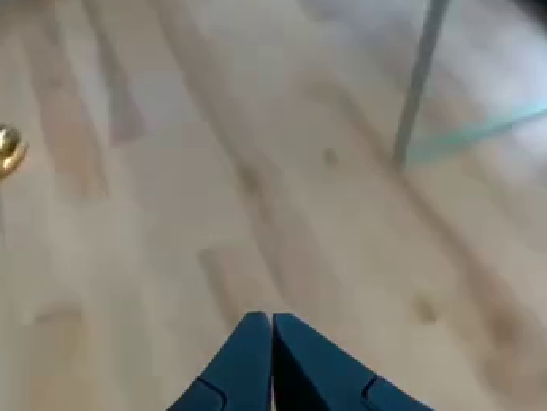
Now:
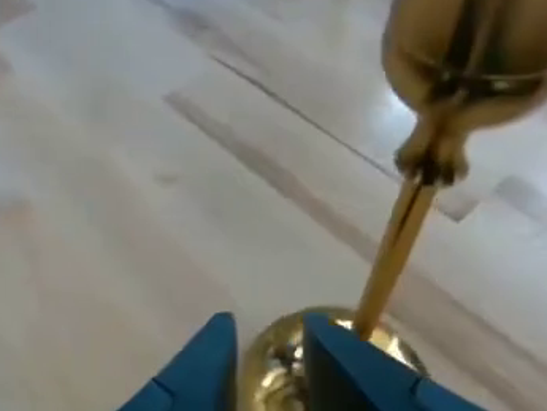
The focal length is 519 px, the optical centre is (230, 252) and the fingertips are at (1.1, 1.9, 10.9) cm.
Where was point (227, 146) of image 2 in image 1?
[224, 312]
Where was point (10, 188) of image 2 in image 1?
[76, 295]
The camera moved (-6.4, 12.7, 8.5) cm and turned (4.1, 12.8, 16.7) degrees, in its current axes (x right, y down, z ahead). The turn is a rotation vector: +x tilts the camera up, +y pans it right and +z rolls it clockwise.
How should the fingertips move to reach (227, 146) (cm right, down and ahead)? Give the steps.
In image 1: (224, 312)
Lens distortion: small
Without the rotation = (224, 312) rotated by (-4.1, -12.8, -16.7) degrees = (131, 368)
Shift in y = 368 - 146 = 222 px
Pixels from centre = 368 - 252 = 116 px
Depth = (focal length × move down - pixels from centre × move ahead) / shift = (519 × 12.7 - 116 × 8.5) / 222 = (6591.3 - 986) / 222 = 5605.3 / 222 = 25.2 cm
Right of the camera = (x - centre x) × depth / focal length = (227 - 230) × 25.2 / 519 = -0.1 cm
Down from the camera = (y - centre y) × depth / focal length = (146 - 252) × 25.2 / 519 = -5.1 cm
From the fingertips = (right, down, depth) - fingertips = (-0.1, -5.1, 25.2) - (1.1, 1.9, 10.9) = (-1.2, -7.0, 14.3) cm
Between the fingers? no
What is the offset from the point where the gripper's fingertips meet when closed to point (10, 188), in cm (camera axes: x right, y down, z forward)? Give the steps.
In image 1: (76, 295)
Lens distortion: small
Without the rotation = (76, 295) rotated by (-4.1, -12.8, -16.7) degrees = (-35, 404)
Shift in y = 404 - 188 = 216 px
Pixels from centre = 404 - 252 = 152 px
Depth = (focal length × move down - pixels from centre × move ahead) / shift = (519 × 12.7 - 152 × 8.5) / 216 = (6591.3 - 1292) / 216 = 5299.3 / 216 = 24.5 cm
Right of the camera = (x - centre x) × depth / focal length = (10 - 230) × 24.5 / 519 = -10.4 cm
Down from the camera = (y - centre y) × depth / focal length = (188 - 252) × 24.5 / 519 = -3.0 cm
From the fingertips = (right, down, depth) - fingertips = (-10.4, -3.0, 24.5) - (1.1, 1.9, 10.9) = (-11.5, -4.9, 13.6) cm
Between the fingers? no
